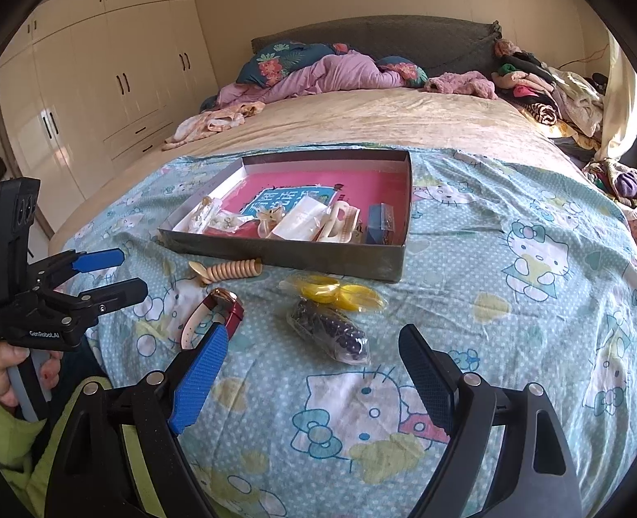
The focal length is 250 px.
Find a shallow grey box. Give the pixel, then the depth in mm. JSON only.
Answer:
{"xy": [283, 254], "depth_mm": 235}

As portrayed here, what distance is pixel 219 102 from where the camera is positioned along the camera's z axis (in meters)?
1.21

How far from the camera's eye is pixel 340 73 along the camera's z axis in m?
1.18

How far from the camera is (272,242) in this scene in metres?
0.22

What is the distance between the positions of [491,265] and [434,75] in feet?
6.26

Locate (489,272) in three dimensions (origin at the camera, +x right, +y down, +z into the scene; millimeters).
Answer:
(160, 12, 195)

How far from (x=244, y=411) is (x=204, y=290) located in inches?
5.56

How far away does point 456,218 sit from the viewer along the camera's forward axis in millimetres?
262

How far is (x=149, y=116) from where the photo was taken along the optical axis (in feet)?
5.60

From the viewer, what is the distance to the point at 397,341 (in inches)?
7.01

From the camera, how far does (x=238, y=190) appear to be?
402mm

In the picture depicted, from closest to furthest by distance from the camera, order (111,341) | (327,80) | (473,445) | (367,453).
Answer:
(473,445) → (367,453) → (111,341) → (327,80)

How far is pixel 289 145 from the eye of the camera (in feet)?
1.80

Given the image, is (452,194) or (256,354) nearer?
(256,354)

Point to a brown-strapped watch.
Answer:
(217,316)

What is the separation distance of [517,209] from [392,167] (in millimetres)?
199

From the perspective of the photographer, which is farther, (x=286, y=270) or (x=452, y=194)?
(x=452, y=194)

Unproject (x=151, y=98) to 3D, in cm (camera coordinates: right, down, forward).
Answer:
(-159.3, -155.3, 164.2)

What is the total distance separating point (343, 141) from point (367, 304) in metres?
0.44

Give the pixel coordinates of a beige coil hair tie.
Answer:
(230, 272)
